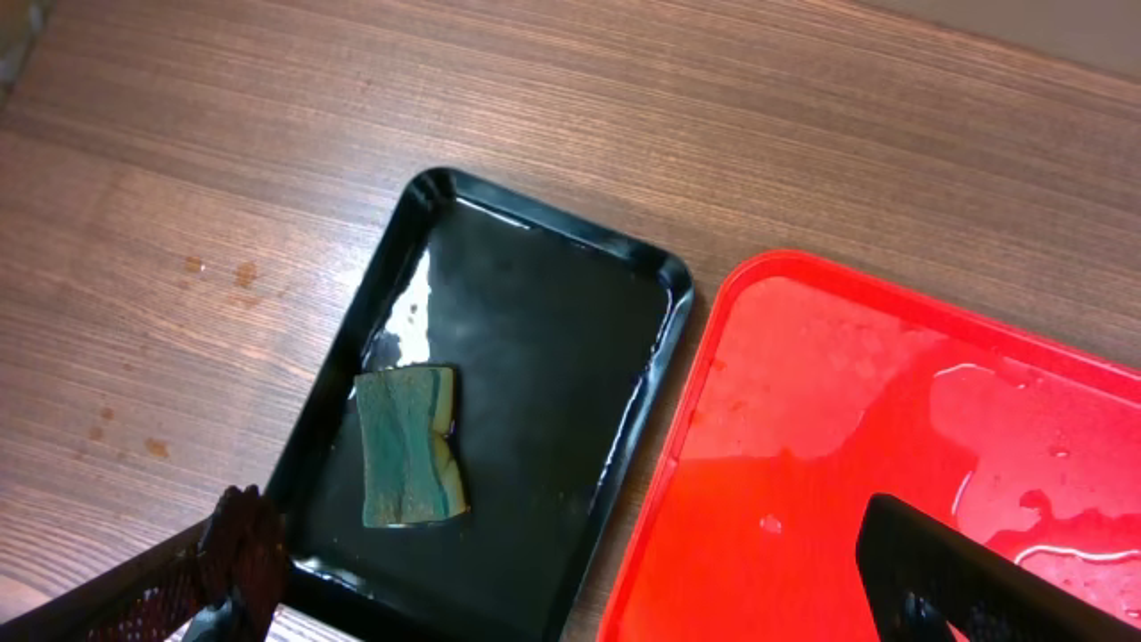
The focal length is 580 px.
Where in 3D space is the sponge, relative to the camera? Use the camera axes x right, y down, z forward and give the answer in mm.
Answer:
(-98, 78, 356)
